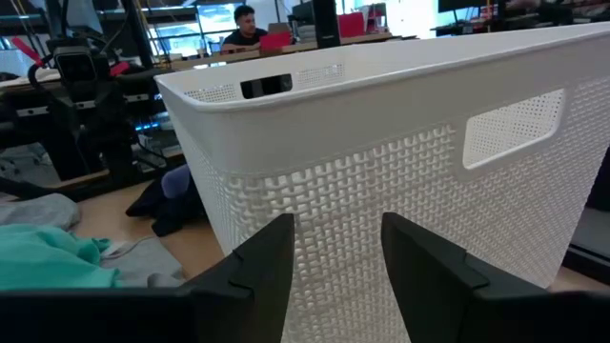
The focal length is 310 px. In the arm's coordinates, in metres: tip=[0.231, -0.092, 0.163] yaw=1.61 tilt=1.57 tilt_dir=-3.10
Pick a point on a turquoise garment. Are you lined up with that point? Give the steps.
Turquoise garment: pixel (50, 258)
Spot straight below the gripper: (337, 225)
Error right in the image ≈ -0.286 m
Error up in the image ≈ 0.161 m (as if seen from straight overhead; perspective puts the point's pixel below the landing spot)
Image right, in the arm's axes = (cos(yaw), sin(yaw)) = (cos(1.61), sin(1.61)) = (-0.039, 0.999)
Image up, in the arm's axes = (-sin(yaw), cos(yaw)) = (-0.999, -0.039)
Move = error right · image right + error up · image up = -0.286 · (-0.039, 0.999) + 0.161 · (-0.999, -0.039) = (-0.150, -0.292) m
Target = tip + move = (0.231, -0.092) + (-0.150, -0.292) = (0.081, -0.384) m
Length of the move = √((-0.150)² + (-0.292)²) = 0.328 m
Lined up (within 0.02 m)? 0.328 ≥ 0.02, so no
